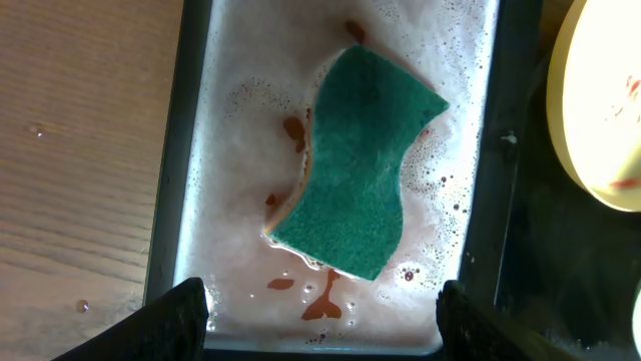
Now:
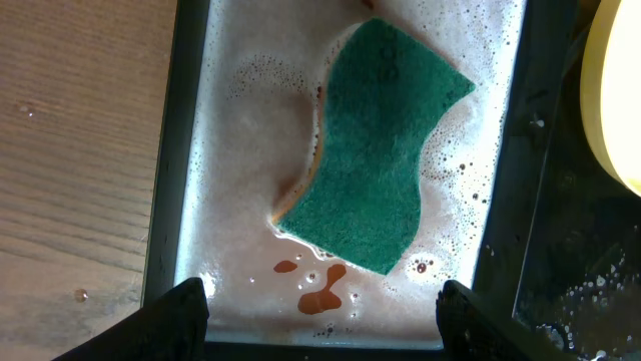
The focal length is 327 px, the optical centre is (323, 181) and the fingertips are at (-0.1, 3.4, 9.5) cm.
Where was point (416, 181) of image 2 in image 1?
[397, 192]
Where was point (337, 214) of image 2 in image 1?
[325, 224]
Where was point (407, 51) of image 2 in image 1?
[386, 74]
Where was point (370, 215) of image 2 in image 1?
[356, 224]
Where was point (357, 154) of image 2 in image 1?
[343, 169]
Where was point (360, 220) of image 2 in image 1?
[347, 229]
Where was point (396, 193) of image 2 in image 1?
[379, 203]
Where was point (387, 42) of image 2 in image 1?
[367, 66]
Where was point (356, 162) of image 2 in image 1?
[342, 176]
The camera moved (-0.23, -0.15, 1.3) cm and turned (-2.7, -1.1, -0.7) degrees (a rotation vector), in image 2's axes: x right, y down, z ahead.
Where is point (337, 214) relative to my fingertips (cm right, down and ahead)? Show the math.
Same point in image 1: (325, 224)
Lens distortion: small
With the camera's turn undone = (325, 224) rotated by (2.7, 1.1, 0.7) degrees = (331, 208)
Shift in x = 331 - 337 = -6 px, too small to triangulate
Depth: about 16.4 cm
Right of the camera = (x - centre x) * depth / focal length = (337 - 323) * 16.4 / 327 = 0.7 cm
Down from the camera = (y - centre y) * depth / focal length = (214 - 181) * 16.4 / 327 = 1.7 cm
From the fingertips = (right, down, depth) - fingertips = (0.7, 1.7, 16.4) - (-0.1, 3.4, 9.5) = (0.8, -1.7, 6.9) cm
Would the fingertips close on that exact spot? no
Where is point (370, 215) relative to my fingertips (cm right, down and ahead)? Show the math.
Same point in image 1: (356, 224)
Lens distortion: small
With the camera's turn undone = (356, 224) rotated by (2.7, 1.1, 0.7) degrees = (362, 209)
Shift in x = 362 - 370 = -8 px, too small to triangulate
Depth: about 16.6 cm
Right of the camera = (x - centre x) * depth / focal length = (370 - 323) * 16.6 / 327 = 2.4 cm
Down from the camera = (y - centre y) * depth / focal length = (215 - 181) * 16.6 / 327 = 1.7 cm
From the fingertips = (right, down, depth) - fingertips = (2.4, 1.7, 16.6) - (-0.1, 3.4, 9.5) = (2.5, -1.7, 7.1) cm
Would the fingertips close on that exact spot? no
